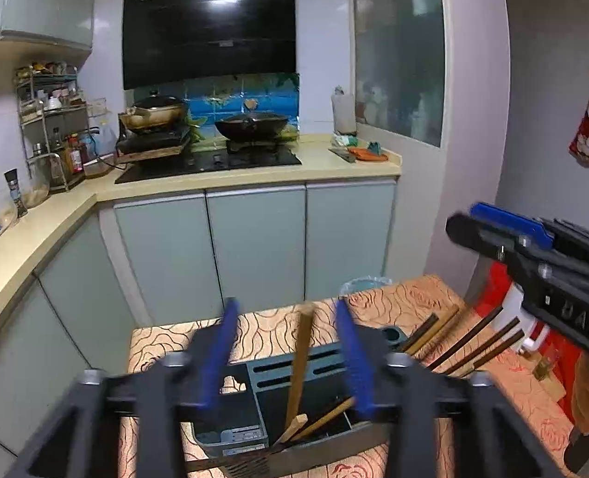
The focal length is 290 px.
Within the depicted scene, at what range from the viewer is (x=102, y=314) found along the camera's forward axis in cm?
85.5

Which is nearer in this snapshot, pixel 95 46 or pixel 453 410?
pixel 453 410

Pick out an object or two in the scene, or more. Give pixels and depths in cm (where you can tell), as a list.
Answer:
- light wooden chopstick (300, 359)
- grey utensil holder (265, 396): 21.6 cm

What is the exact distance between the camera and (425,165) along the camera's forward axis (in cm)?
91.6

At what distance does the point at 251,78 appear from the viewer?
1.282 meters

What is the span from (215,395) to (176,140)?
3.600ft

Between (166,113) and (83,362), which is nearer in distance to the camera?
(83,362)

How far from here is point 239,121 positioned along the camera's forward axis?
101.0cm

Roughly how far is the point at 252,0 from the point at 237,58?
31.8cm

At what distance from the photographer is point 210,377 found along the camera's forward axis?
7.3cm

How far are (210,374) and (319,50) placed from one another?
5.226 ft

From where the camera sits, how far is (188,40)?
3.354ft

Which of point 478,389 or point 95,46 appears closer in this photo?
point 478,389

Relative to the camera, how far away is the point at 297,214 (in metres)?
1.082

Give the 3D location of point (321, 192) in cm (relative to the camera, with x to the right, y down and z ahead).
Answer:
(10.3, -17.3, 106.1)

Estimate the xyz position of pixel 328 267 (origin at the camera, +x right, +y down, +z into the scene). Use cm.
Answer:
(14.9, 12.2, 123.6)

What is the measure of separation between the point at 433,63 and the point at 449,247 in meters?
0.662

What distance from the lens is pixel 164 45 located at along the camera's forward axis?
100.3 centimetres
